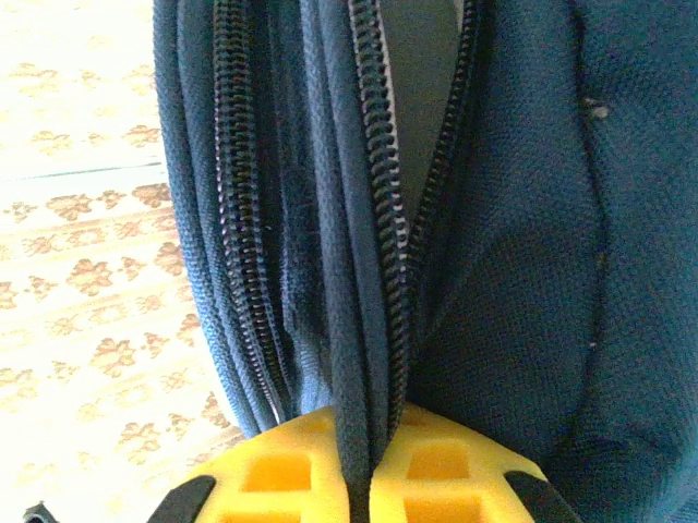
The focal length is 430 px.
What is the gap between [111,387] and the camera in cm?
67.3

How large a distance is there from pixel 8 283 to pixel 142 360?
231mm

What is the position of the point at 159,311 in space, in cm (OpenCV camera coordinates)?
(-33.7, 8.7, 74.2)

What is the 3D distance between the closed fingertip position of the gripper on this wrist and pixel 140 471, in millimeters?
711

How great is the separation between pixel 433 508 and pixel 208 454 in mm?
749

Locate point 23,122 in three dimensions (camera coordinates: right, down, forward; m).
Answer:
(-0.471, -0.199, 0.602)

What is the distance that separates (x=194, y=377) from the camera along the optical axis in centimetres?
73.3

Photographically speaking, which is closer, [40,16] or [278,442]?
[278,442]

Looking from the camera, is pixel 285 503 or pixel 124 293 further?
pixel 124 293

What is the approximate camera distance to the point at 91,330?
68.4cm

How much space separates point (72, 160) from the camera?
2.364ft

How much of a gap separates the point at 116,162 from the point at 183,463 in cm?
53.8

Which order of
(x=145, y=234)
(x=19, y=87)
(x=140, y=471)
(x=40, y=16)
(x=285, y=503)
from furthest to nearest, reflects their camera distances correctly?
(x=145, y=234) → (x=140, y=471) → (x=19, y=87) → (x=40, y=16) → (x=285, y=503)

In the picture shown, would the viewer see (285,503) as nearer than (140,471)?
Yes

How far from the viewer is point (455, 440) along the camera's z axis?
0.070 m

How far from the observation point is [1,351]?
62.3cm

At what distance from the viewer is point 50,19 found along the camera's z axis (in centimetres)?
47.7

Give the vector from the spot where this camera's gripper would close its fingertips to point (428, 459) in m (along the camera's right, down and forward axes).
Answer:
(0.011, -0.003, -0.024)

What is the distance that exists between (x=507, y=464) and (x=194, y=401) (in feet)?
2.452

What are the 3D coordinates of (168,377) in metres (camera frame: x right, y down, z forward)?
(-0.310, 0.196, 0.714)

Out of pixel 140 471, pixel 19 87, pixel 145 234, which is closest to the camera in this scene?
pixel 19 87

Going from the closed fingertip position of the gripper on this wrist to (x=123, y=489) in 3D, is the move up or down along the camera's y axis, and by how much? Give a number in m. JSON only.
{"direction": "down", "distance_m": 0.310}

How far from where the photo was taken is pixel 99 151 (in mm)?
727

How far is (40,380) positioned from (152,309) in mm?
185

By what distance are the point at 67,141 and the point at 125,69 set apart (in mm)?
183

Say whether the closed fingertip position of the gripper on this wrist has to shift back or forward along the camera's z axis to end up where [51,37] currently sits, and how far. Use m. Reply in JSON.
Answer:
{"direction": "forward", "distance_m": 0.406}

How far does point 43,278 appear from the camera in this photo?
2.221 ft
